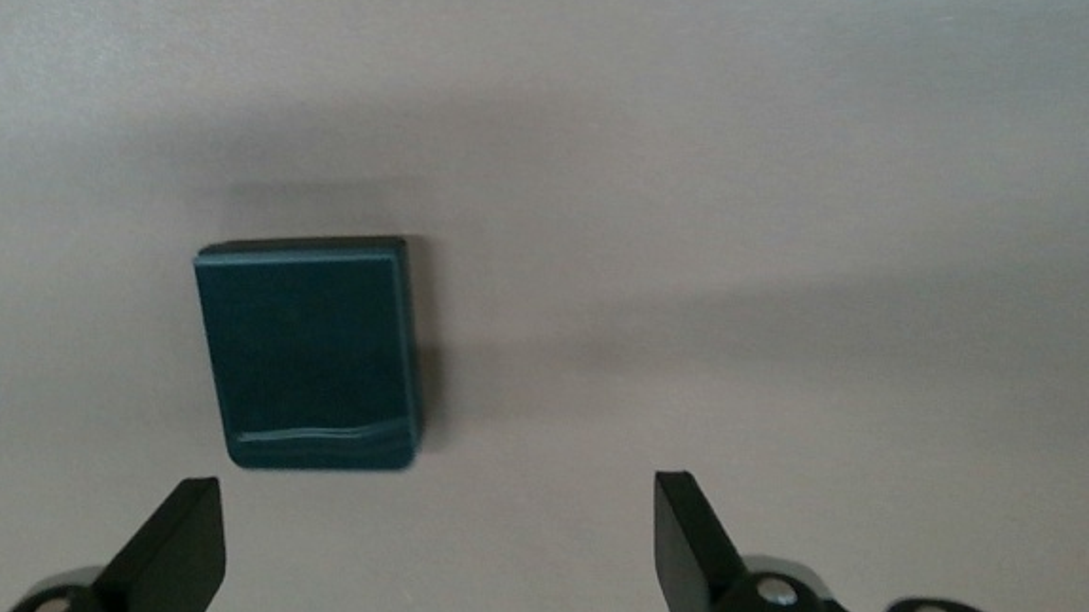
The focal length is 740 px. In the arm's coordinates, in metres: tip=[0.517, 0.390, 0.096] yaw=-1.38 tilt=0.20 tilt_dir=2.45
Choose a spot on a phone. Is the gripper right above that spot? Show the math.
Phone: at (313, 357)
Going straight down, the gripper lands at: (493, 330)
Gap right in the picture ≈ -0.058 m
Gap up in the picture ≈ -0.004 m
Picture right, in the arm's axes = (cos(yaw), sin(yaw)) = (cos(-1.38), sin(-1.38)) = (0.190, -0.982)
Picture up, in the arm's axes = (-sin(yaw), cos(yaw)) = (0.982, 0.190)
Move = gap right · picture right + gap up · picture up = -0.058 · (0.190, -0.982) + (-0.004) · (0.982, 0.190) = (-0.015, 0.056) m
Goal = tip + move = (0.517, 0.390) + (-0.015, 0.056) = (0.502, 0.446) m
Length of the move = √((-0.015)² + 0.056²) = 0.058 m
Lined up (within 0.02 m)? 0.058 ≥ 0.02, so no
